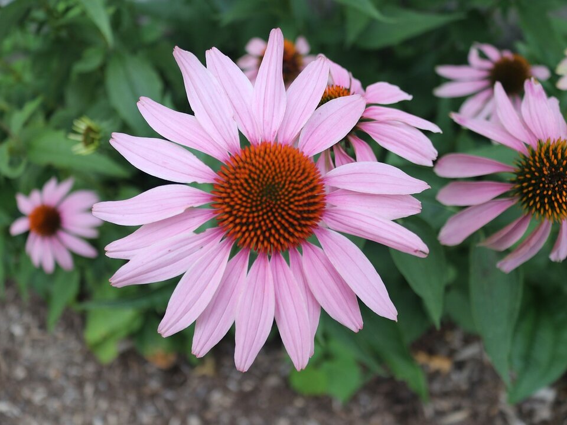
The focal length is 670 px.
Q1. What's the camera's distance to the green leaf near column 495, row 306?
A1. 23.0 centimetres.

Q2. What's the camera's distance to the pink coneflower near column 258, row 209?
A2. 20.2 centimetres.

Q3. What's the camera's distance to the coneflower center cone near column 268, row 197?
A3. 20.3 centimetres.

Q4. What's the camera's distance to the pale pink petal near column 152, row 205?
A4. 18.7 centimetres.

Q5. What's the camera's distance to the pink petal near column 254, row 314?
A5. 19.0 centimetres.

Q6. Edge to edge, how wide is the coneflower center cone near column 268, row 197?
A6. roughly 3.2 centimetres

